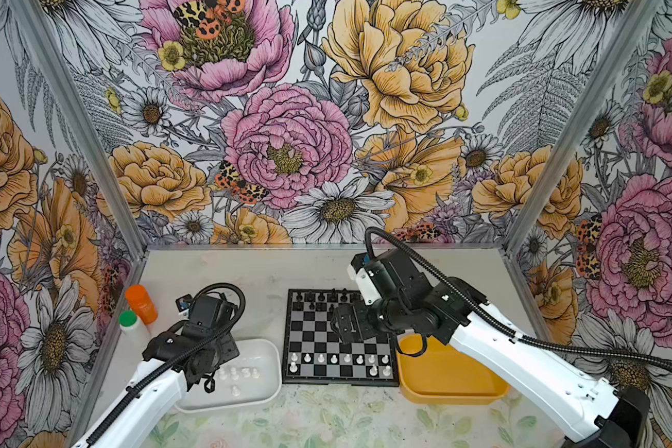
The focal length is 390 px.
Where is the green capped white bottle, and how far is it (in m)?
(132, 331), 0.952 m
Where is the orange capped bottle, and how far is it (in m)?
(138, 296), 0.987 m
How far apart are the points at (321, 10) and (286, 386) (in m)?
0.82
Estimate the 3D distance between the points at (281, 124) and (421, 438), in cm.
81.5
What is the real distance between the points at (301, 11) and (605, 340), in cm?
97.9
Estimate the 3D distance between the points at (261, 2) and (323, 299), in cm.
69.7
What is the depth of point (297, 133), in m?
1.00
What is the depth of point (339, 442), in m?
0.86
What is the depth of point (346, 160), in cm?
105.9
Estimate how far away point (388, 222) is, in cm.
123.0
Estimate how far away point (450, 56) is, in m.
0.87
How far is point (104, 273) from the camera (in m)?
1.09
